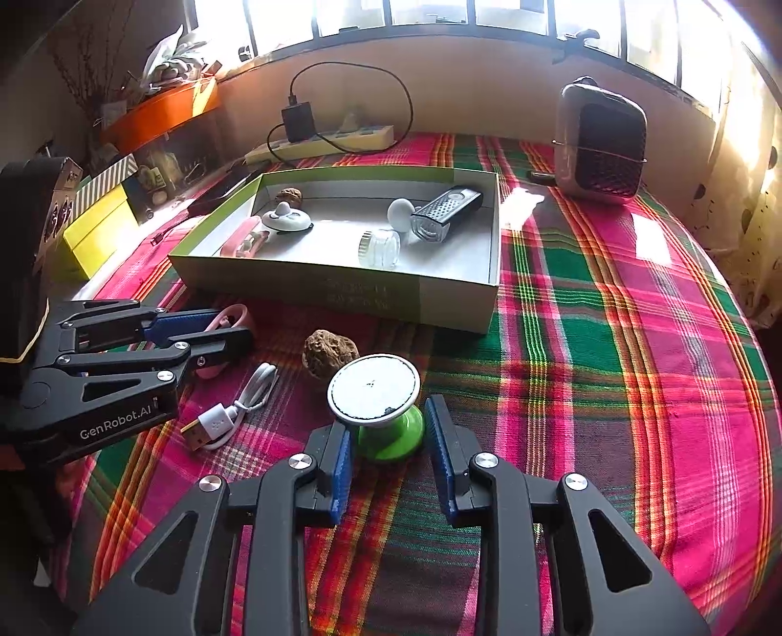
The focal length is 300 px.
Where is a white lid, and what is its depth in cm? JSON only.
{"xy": [376, 387], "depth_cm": 10.5}
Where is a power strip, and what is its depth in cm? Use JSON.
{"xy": [370, 138], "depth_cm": 38.1}
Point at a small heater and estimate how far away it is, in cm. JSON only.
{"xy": [601, 129], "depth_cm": 19.5}
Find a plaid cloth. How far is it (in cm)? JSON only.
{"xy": [620, 367], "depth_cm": 13.3}
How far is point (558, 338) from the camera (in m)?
0.151
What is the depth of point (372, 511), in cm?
10.6
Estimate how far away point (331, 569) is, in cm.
8.9
